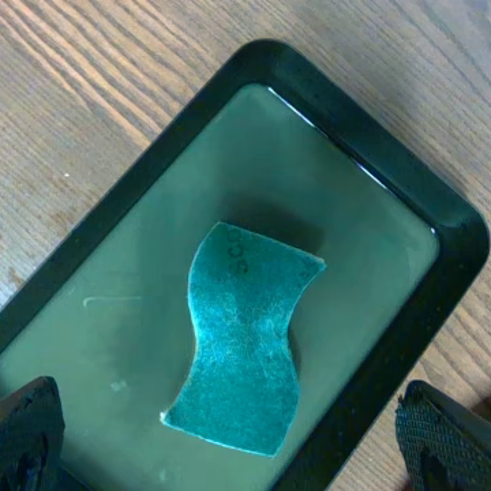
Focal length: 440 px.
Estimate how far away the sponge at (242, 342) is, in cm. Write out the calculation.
Real size ≈ 11.4 cm
Endpoints: (222, 445), (264, 236)
Apparent size = sqrt((264 - 222)^2 + (445 - 236)^2) = 213 px
Distance = focal length * real size / apparent size = 440 * 11.4 / 213 = 23.5 cm
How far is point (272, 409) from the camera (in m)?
0.240
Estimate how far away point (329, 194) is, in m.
0.287
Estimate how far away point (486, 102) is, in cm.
31.2
